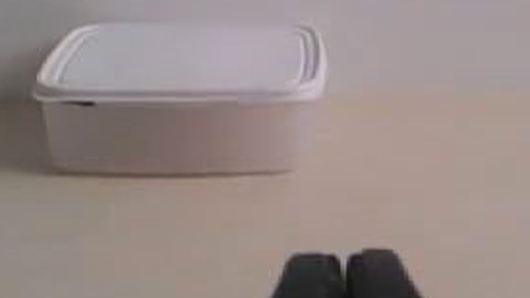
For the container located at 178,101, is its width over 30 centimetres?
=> no
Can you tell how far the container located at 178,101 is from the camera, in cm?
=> approximately 59.4 centimetres
